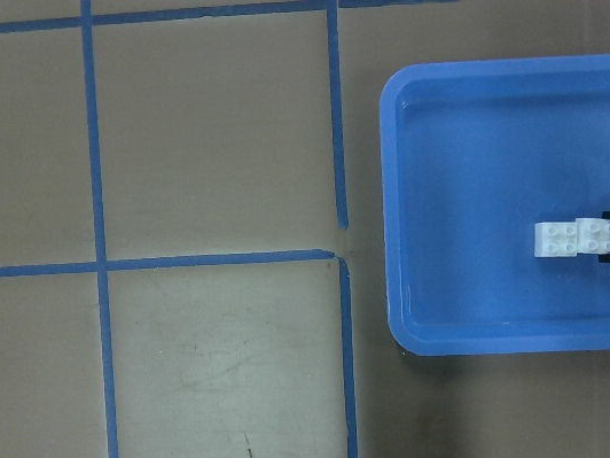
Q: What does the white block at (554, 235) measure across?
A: 36 mm
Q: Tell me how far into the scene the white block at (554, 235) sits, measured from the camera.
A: 493 mm
